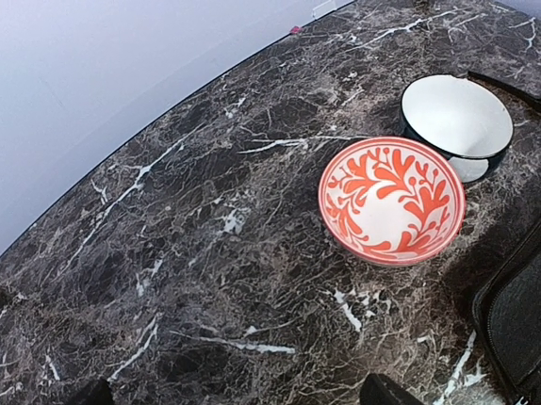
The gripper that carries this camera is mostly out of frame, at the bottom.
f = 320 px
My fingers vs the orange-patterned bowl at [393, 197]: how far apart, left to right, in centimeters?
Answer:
right by 14 centimeters
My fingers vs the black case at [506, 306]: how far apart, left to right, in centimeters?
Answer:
right by 19 centimeters
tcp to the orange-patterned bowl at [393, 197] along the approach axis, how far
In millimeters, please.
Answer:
187 millimeters
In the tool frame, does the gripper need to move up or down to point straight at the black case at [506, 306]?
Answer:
down
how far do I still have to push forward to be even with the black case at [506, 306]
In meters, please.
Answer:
0.07 meters
